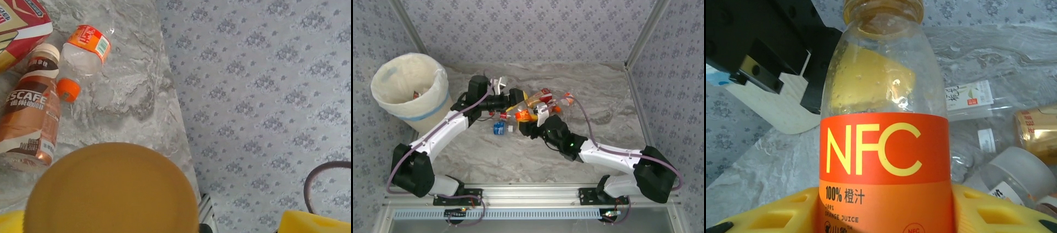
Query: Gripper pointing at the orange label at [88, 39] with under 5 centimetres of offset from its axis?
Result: No.
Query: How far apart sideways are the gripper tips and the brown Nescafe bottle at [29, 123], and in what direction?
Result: 13 centimetres left.
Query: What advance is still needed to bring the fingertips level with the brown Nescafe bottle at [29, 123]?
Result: 16 centimetres.
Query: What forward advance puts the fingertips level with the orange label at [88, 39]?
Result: 30 centimetres.
